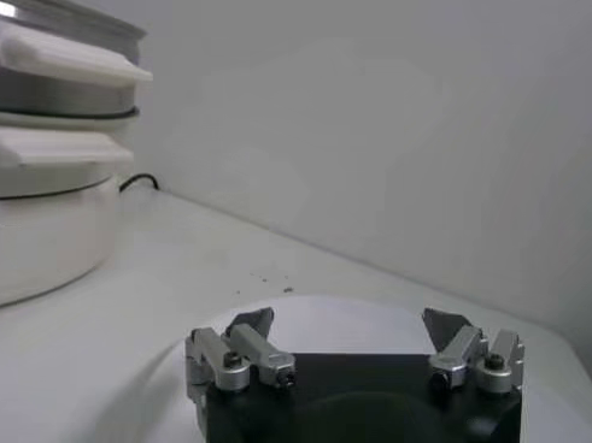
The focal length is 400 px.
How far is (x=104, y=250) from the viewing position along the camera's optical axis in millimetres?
385

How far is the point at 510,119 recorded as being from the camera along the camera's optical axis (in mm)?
456

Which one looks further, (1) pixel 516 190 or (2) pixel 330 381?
(1) pixel 516 190

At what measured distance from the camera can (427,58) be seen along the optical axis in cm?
47.8

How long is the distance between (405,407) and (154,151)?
1.990 feet

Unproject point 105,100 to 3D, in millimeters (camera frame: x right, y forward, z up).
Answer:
(-144, 313, 92)

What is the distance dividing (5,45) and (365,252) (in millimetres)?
445

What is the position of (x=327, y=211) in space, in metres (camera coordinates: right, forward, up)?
(0.047, 0.569, 0.015)

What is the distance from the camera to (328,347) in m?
0.35

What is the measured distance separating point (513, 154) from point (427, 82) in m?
0.14

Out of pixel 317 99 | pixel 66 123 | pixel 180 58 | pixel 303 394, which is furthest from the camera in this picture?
pixel 180 58

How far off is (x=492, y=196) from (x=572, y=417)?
27.3cm

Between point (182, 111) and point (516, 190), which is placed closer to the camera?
point (516, 190)

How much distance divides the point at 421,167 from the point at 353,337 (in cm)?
25.6

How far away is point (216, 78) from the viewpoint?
1.938ft

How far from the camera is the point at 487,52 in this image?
0.45 m

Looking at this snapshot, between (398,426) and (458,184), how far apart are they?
43.0 cm

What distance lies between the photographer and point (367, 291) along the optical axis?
48.5 centimetres

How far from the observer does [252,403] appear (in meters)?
0.14

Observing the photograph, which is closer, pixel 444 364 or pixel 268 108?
pixel 444 364

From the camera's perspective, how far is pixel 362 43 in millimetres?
505

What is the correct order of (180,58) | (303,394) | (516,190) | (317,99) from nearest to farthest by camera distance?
(303,394), (516,190), (317,99), (180,58)

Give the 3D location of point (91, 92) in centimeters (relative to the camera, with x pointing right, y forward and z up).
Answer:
(-14.6, 29.7, 9.3)
